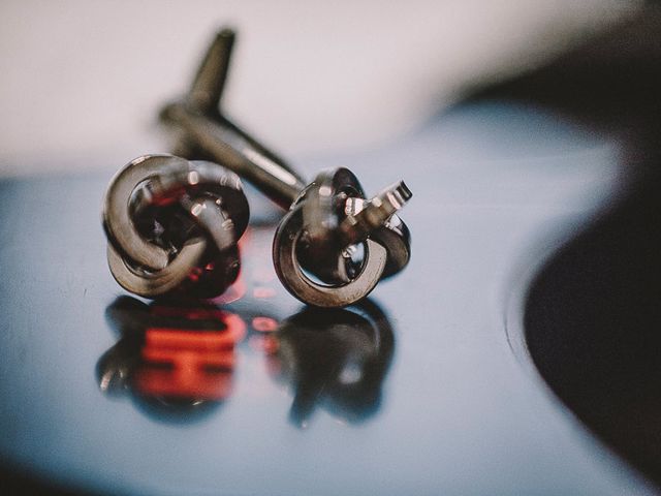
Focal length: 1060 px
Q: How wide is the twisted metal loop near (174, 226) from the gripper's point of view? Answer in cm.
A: 1.4
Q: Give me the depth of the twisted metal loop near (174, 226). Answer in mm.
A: 98
